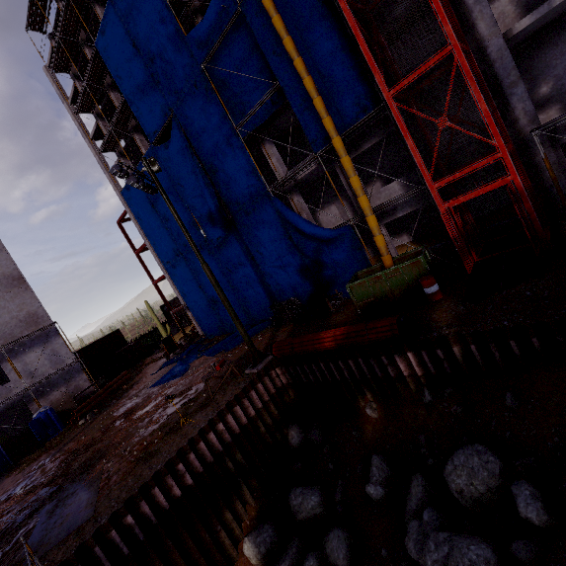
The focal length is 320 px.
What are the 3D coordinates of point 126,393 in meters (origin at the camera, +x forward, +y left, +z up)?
(27.07, 13.00, -9.16)

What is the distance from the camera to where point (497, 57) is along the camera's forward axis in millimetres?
11698

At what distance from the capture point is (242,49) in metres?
16.4

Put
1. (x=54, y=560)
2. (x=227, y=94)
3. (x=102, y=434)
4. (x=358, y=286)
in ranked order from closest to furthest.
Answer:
(x=54, y=560) < (x=358, y=286) < (x=227, y=94) < (x=102, y=434)

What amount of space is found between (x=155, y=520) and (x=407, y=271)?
12.9 metres

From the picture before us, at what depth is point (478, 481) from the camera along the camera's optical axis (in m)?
7.56

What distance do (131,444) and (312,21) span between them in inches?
820

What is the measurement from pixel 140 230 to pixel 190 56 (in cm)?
1987

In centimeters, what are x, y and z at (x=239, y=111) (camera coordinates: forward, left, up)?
(1821, 253, 1012)

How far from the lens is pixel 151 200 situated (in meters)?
26.9

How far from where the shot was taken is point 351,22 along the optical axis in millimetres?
11631

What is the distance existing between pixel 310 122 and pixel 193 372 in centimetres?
1704

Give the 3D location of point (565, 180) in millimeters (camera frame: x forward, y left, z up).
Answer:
(12074, -11149, 4077)

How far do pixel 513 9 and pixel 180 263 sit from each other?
26.7 metres

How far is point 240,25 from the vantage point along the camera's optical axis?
1586 centimetres

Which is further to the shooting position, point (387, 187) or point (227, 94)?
point (227, 94)

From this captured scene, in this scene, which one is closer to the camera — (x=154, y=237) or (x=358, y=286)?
(x=358, y=286)

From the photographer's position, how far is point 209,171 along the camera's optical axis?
21192 mm

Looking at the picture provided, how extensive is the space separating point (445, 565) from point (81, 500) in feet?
41.0

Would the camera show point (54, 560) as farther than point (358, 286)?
No

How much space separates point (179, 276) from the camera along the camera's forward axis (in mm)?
29441

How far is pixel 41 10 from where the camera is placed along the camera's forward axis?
2491 centimetres

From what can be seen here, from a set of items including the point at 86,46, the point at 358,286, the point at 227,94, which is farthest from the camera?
the point at 86,46
